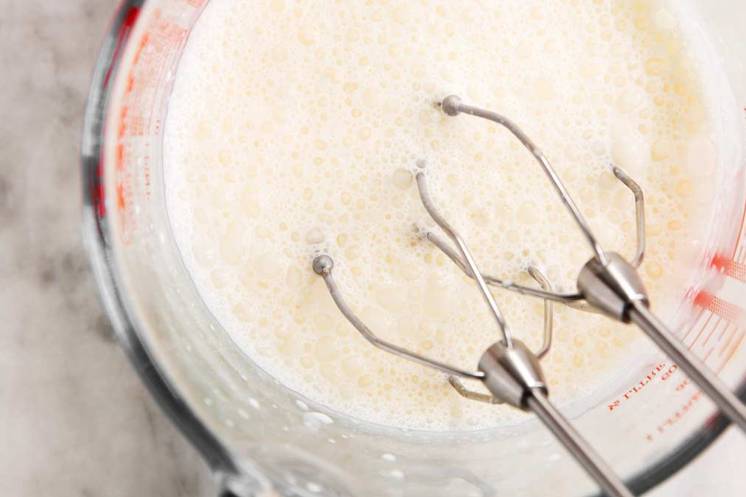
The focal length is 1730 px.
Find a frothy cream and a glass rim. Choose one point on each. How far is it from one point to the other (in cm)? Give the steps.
Frothy cream: at (367, 120), depth ≈ 43.0 cm
Glass rim: at (102, 237), depth ≈ 39.5 cm
Difference in the image plane ≈ 6.5 cm
Depth difference = 43.0 − 39.5 = 3.5 cm
Distance = √(difference in the image plane² + depth difference²) = √(6.5² + 3.5²) = 7.4 cm
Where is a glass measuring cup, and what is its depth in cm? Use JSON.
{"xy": [490, 472], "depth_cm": 43.1}
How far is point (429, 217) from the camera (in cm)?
43.2
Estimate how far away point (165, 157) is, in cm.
43.6
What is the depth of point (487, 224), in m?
0.433
